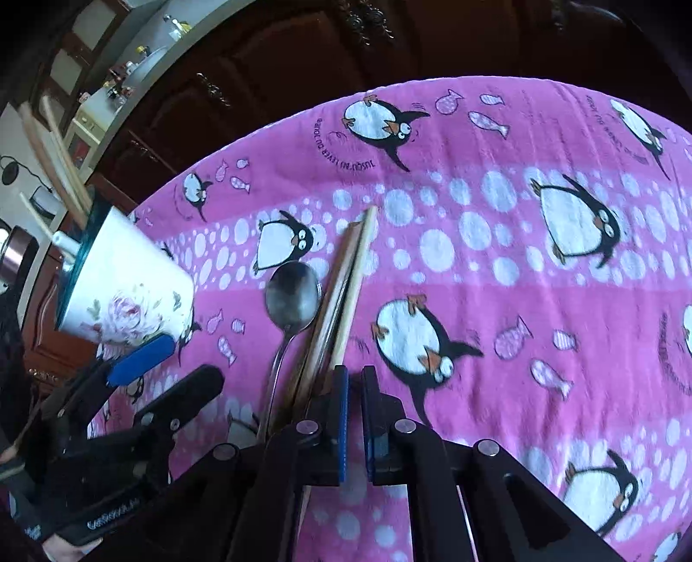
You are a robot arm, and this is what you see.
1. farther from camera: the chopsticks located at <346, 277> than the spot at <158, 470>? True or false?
True
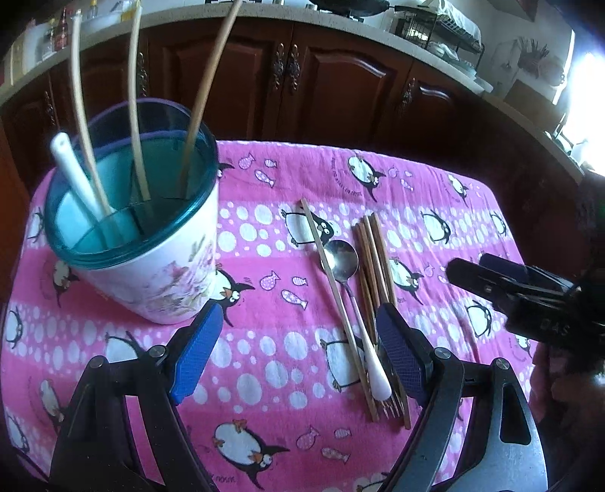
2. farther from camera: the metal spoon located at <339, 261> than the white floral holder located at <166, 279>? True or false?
True
